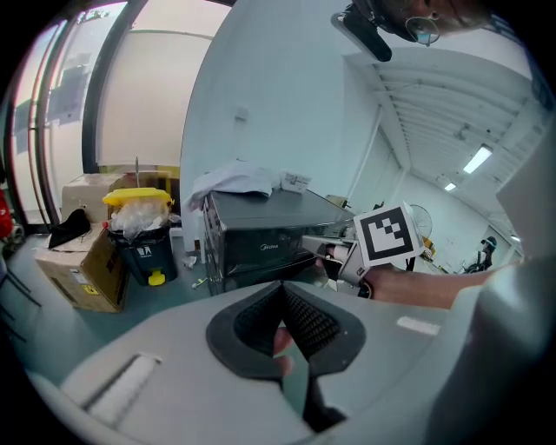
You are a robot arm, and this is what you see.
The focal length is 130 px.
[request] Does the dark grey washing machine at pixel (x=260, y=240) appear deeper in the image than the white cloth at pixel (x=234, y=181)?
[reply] no
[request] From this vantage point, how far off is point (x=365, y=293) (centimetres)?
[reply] 15.2 centimetres
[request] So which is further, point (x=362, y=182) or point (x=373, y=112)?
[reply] point (x=362, y=182)
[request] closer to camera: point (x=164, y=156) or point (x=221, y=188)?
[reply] point (x=221, y=188)
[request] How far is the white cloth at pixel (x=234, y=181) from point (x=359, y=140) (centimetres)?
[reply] 198.1 centimetres
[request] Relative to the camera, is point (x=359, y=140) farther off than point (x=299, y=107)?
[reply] yes
